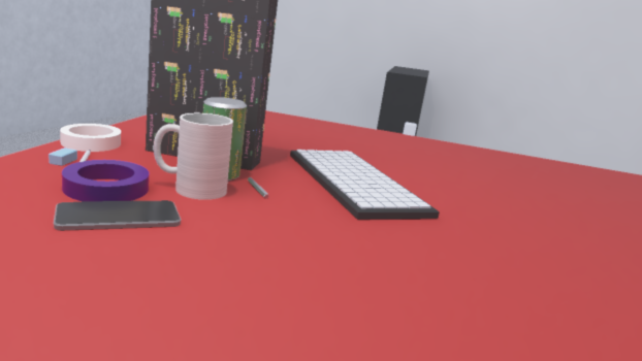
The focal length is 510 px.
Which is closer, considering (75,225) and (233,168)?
(75,225)

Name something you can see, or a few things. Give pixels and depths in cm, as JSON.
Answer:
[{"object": "phone", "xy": [116, 215], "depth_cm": 58.9}, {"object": "keyboard", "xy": [362, 187], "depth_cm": 80.1}, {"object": "block", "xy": [63, 157], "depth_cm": 74.0}, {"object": "mug", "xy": [199, 155], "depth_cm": 67.8}]

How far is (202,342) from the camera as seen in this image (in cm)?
40.7

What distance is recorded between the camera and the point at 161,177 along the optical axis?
75.7 centimetres

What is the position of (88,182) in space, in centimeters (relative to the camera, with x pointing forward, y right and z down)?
(63.3, -30.3, 0.2)

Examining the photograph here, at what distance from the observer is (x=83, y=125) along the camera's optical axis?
0.890 meters

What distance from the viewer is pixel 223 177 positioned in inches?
27.95

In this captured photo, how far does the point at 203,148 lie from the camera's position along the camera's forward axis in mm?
675

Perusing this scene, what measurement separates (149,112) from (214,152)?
242 mm

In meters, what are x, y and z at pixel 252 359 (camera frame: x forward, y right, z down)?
(0.399, -0.055, 0.141)

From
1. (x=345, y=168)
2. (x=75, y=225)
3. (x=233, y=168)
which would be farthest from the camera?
(x=345, y=168)

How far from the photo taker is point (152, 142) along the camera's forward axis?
0.869m

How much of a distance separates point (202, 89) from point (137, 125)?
0.289 metres

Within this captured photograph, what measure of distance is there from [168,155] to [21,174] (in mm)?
248

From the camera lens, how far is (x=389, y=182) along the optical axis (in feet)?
2.781

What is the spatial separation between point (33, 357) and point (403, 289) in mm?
352

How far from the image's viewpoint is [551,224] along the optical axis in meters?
0.816

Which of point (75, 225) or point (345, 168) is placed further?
point (345, 168)
